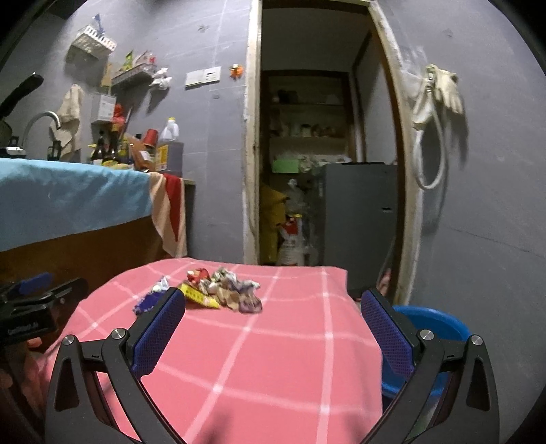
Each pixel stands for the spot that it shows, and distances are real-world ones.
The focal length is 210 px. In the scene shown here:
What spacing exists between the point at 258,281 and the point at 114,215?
0.356 meters

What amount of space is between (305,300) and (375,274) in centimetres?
104.9

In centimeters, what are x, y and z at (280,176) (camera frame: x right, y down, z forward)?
(8.8, -48.3, 193.1)

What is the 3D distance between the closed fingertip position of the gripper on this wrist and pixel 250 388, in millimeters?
123

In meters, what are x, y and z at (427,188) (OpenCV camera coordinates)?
(0.605, -0.150, 0.636)

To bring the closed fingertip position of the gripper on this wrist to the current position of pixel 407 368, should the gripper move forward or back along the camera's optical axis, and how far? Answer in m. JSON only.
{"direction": "back", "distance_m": 0.077}

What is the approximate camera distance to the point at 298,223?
1739 millimetres

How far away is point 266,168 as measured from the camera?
6.459 ft

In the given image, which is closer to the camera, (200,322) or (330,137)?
(200,322)

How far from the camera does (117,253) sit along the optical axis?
0.390 m

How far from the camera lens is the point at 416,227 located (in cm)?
75.3

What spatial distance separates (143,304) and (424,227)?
99.9 centimetres

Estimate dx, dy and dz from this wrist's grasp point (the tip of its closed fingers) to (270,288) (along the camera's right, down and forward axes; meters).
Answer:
(-0.003, 0.082, 0.268)

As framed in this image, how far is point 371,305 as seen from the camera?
95 millimetres

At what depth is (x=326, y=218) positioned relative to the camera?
1.138 metres

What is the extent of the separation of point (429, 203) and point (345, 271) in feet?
2.012

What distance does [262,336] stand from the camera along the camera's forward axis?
23.4 cm

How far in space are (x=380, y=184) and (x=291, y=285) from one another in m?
1.005

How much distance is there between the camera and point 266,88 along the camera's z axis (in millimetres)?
1871

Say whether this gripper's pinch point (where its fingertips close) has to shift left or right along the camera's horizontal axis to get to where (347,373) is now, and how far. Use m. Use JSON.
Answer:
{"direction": "right", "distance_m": 0.080}

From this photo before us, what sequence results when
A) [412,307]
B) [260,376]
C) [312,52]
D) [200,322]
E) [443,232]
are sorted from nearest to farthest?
[260,376] < [200,322] < [412,307] < [443,232] < [312,52]

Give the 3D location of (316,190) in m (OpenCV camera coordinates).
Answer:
(0.304, -0.248, 1.380)

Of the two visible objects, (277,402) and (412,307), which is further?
(412,307)

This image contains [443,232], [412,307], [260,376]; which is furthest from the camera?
[443,232]

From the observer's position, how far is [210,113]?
2.524 feet

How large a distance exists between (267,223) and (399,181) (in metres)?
1.120
